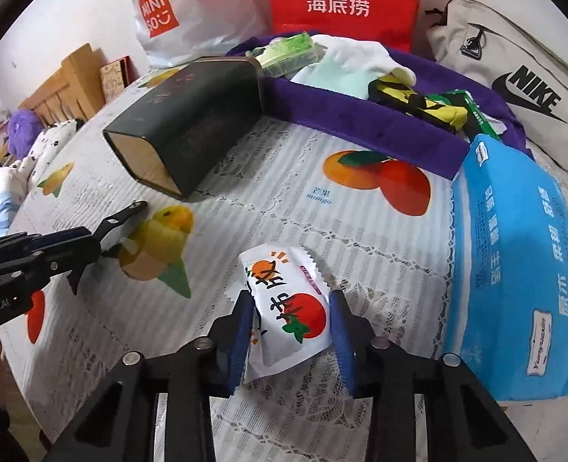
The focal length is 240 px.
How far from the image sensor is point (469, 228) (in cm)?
11.0

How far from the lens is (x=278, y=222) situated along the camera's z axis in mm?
153

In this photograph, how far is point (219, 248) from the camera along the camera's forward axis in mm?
147

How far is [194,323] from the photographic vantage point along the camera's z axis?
12.2 cm

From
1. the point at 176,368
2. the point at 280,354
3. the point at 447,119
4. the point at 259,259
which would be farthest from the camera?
the point at 447,119

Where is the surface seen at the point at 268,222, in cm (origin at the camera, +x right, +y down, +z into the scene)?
(-1.0, -0.6, 15.4)

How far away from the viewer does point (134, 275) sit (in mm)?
140

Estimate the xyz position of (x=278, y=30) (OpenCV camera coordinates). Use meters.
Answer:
(-0.013, -0.344, 0.313)

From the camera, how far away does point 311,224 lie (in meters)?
0.151

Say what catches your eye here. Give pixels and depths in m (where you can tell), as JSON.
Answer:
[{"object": "white snack packet", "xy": [286, 303], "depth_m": 0.111}, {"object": "blue tissue pack", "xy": [514, 259]}, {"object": "beige Nike bag", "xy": [523, 81]}, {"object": "purple towel", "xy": [365, 120], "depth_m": 0.168}]

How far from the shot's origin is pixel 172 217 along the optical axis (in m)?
0.163

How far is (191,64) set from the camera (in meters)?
0.179

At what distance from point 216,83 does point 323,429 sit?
0.221 meters

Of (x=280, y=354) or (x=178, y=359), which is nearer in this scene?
(x=178, y=359)

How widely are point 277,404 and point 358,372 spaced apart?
5.8 cm

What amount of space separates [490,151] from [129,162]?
0.255m

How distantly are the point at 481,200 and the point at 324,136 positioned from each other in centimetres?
13.5

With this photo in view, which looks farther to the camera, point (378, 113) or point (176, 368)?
point (378, 113)
